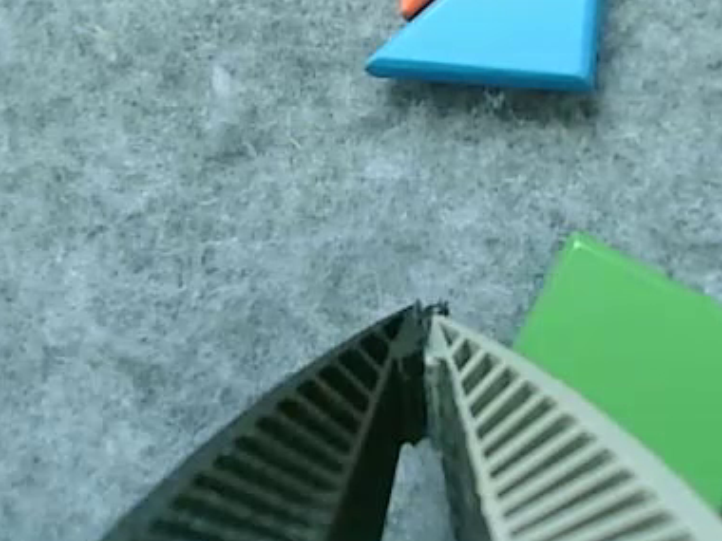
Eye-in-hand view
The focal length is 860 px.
Judging from the image, how far is the green square near column 664, row 363 from the light blue triangle near column 521, row 8 in centimeters? Digits only. 5.4
Is the green square near column 664, row 363 located more distant from the camera compared to pixel column 183, row 333? no
So how far away from us is the light blue triangle near column 521, row 8 in this picture in centimeters? Digits only. 12.1
how far is pixel column 33, row 279 from pixel column 698, row 335 in real life
(Unit: centimeters) Digits only. 10.8
Which of pixel column 542, row 530 and pixel column 33, row 279 is at the greater distance from the camera? pixel column 33, row 279
How far is pixel column 542, row 530 to pixel column 327, row 397 in centimeters? Digits only. 3.4
